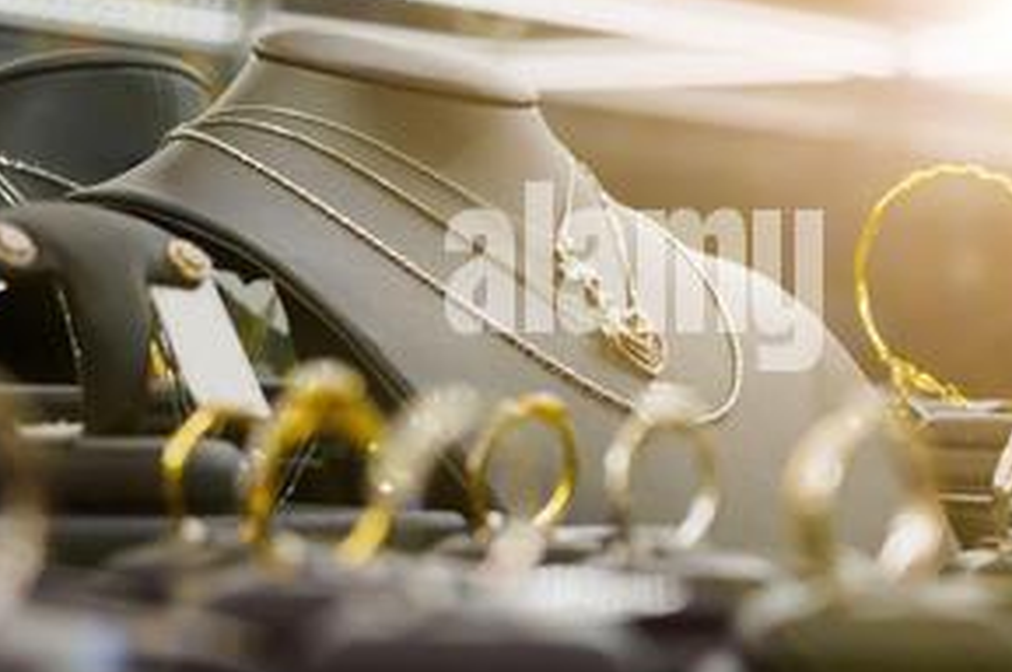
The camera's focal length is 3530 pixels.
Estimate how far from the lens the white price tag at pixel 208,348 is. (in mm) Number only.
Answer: 823
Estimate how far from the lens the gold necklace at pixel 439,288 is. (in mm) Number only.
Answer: 876
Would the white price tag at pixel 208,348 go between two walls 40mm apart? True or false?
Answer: True.
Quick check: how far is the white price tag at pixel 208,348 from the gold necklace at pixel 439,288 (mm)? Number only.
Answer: 75
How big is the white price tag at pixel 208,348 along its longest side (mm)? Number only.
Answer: 35
